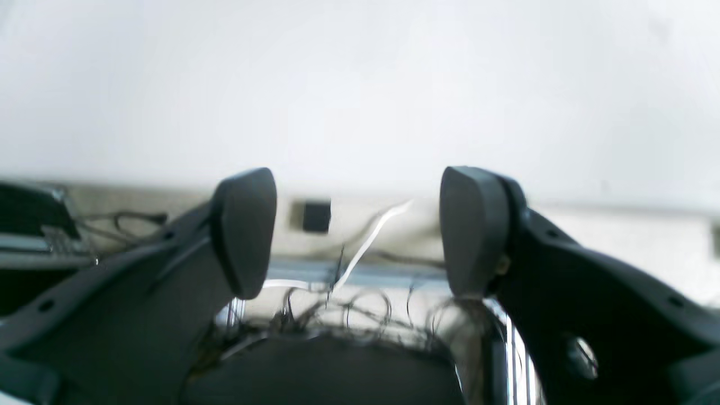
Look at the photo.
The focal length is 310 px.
depth of the surface at <214, 224>
Tell me briefly.

7.8 centimetres or so.

Determine the distance from the surface at <214, 224> to the surface at <76, 29>. Tell me briefly.

Just about 31.3 centimetres.

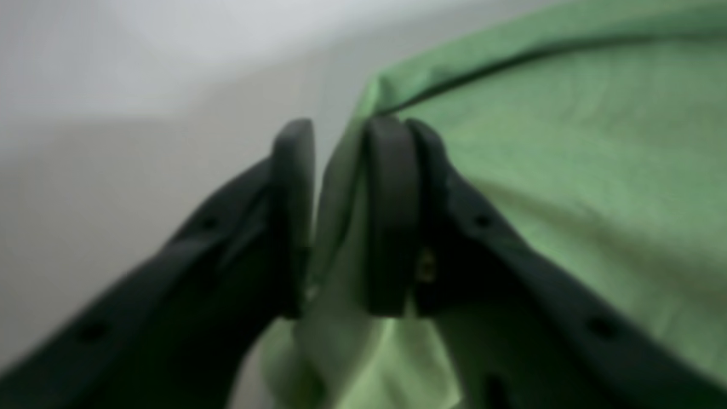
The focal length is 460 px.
depth of the surface at <529, 115>
Tell me briefly.

14.0 centimetres or so.

Determine the distance from the surface at <148, 130> to the surface at <380, 388>. Tell me briefly.

Just about 12.1 centimetres.

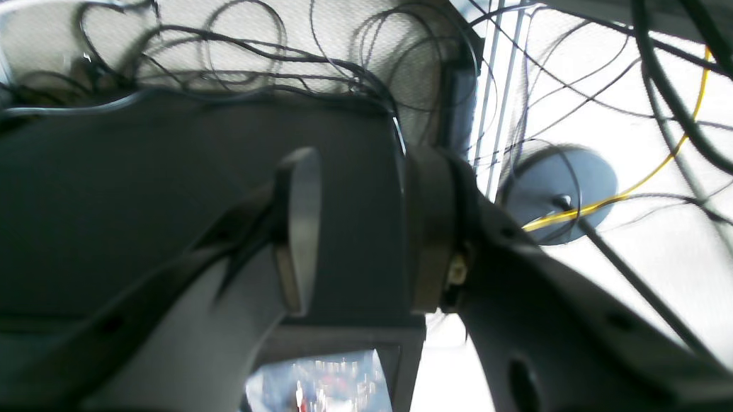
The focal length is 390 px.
depth of the surface at <197, 134>
Tell me briefly.

49.2 centimetres or so.

Determine the distance from the surface at <538, 298> to the surface at <291, 328>. Tell me briefly.

Just about 21.0 centimetres.

